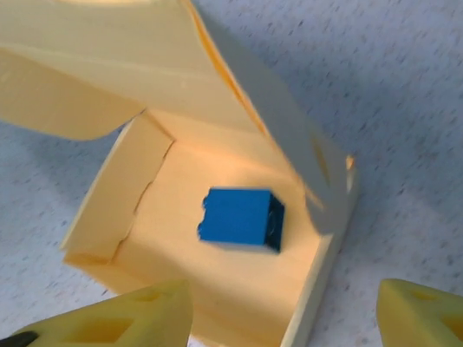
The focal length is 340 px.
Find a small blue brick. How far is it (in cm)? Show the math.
Position in the image: (244, 218)
Edge pixels: (204, 213), (283, 221)
Apparent span = √((283 − 204)² + (221 − 213)²) = 79 px
Real span ≈ 4.7 cm
Distance = focal length × real span ÷ apparent span = 340 × 4.7 ÷ 79 = 20.2 cm
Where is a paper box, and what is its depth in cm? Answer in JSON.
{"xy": [253, 138], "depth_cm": 19.9}
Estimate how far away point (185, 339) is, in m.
0.090
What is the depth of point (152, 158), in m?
0.246
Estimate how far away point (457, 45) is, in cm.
22.3
